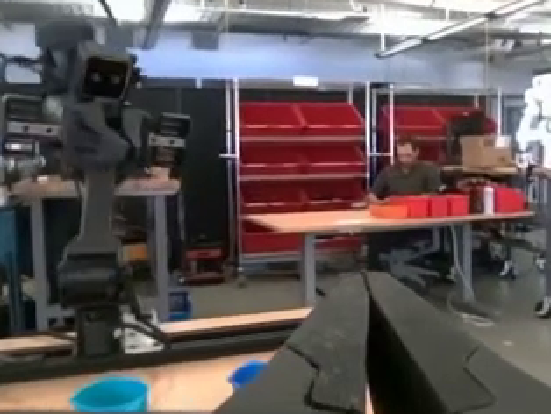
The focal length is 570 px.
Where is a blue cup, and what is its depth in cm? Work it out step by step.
Position in the image: (116, 395)
Edge pixels: (74, 395), (148, 395)
Apparent size = 148 − 74 = 74 px
Physical size ≈ 7.1 cm
Distance from the camera = focal length × physical size ÷ apparent size = 570 × 7.1 ÷ 74 = 54.7 cm
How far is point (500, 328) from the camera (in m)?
3.441
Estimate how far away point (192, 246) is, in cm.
436.3
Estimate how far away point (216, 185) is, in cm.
440.0
